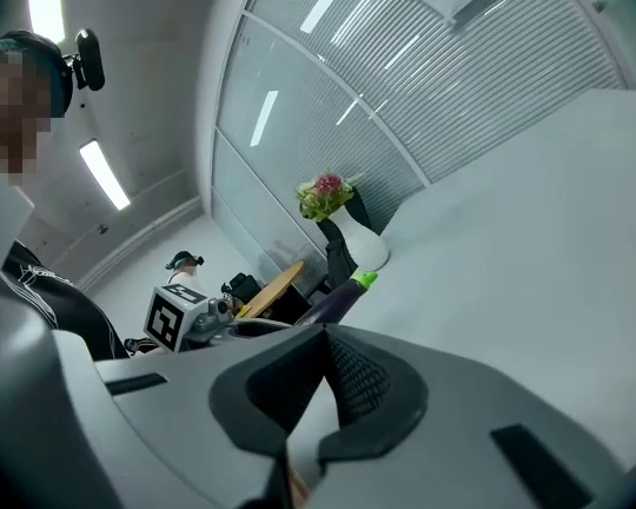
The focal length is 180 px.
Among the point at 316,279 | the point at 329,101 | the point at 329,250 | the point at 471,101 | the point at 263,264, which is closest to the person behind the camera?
the point at 471,101

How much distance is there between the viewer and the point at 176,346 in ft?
0.551

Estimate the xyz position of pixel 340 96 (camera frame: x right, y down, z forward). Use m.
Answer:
(0.106, -0.803, 0.705)

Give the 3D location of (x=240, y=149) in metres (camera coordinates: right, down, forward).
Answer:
(-0.741, -0.978, 1.452)

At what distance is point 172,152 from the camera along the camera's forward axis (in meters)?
2.415

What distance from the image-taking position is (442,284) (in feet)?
0.858

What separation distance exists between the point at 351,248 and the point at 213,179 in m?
2.543

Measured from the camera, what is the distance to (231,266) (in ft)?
10.983

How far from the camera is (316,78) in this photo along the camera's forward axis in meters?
0.700

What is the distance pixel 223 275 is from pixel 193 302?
3.508 metres

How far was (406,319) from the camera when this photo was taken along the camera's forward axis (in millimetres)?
269

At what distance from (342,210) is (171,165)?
3.910 m

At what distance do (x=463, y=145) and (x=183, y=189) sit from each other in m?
4.226

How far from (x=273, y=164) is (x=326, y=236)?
732 mm

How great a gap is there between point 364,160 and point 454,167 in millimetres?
459

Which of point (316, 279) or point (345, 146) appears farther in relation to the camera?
point (316, 279)

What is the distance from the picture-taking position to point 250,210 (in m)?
2.042

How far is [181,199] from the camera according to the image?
3157 millimetres

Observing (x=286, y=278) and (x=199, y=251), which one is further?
(x=199, y=251)

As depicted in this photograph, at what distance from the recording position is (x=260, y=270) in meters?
3.243

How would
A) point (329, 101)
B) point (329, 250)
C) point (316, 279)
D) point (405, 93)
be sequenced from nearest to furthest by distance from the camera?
point (405, 93) → point (329, 101) → point (329, 250) → point (316, 279)

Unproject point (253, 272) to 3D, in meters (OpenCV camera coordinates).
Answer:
(-1.281, 0.372, 3.479)
